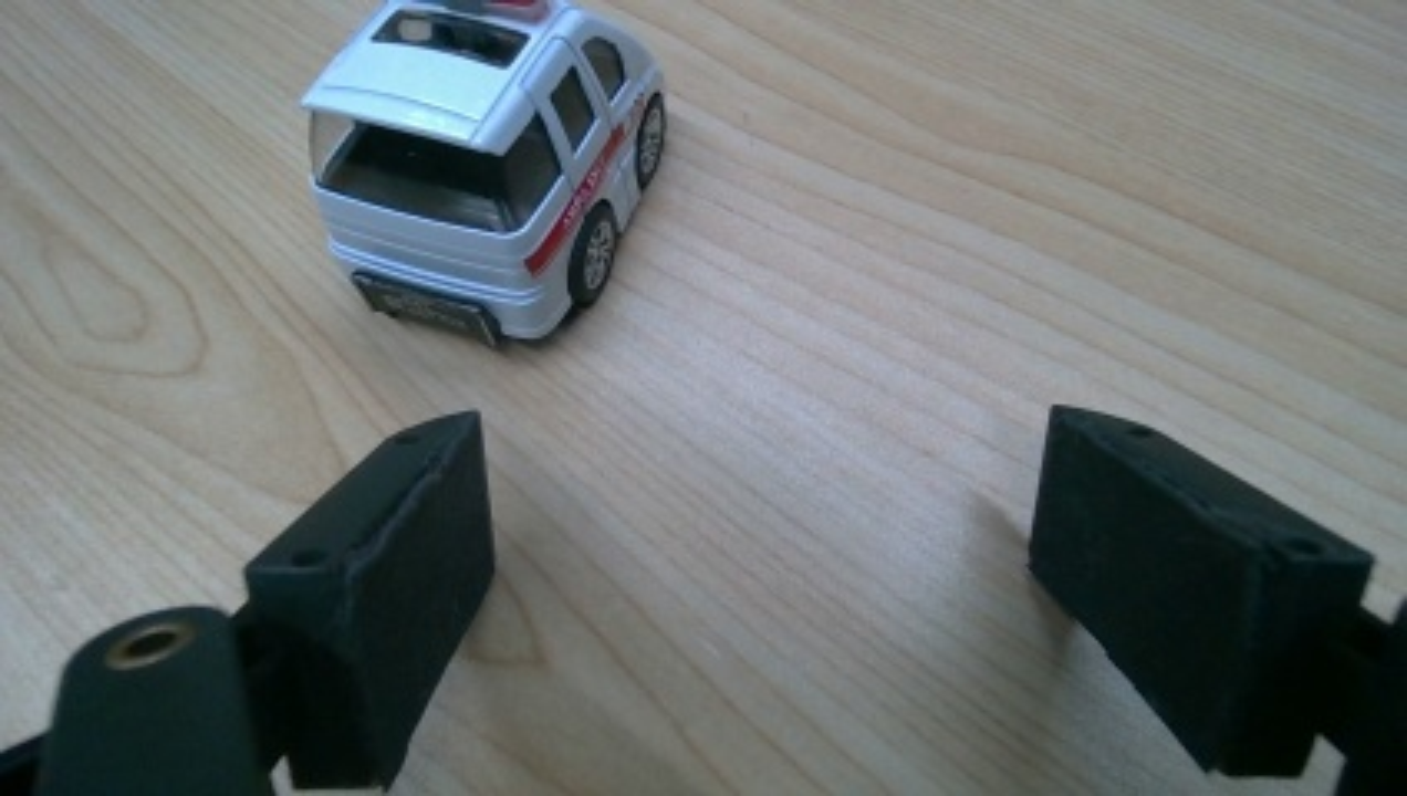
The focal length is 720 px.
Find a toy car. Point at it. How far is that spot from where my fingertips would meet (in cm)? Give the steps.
Where the fingertips would meet: pixel (758, 453), depth ≈ 11.2 cm
Toy car: pixel (492, 157), depth ≈ 9.6 cm
Forward = object depth - fingertip depth = 9.6 - 11.2 = -1.6 cm
Right of the fingertips ≈ -3.7 cm
Down from the fingertips ≈ -4.1 cm
Total distance = √(forward² + right² + down²) = √((-1.6)² + (-3.7)² + (-4.1)²) = 5.7 cm
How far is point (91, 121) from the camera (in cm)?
14.7
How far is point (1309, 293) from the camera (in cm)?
12.7
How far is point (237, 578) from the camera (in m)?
0.101
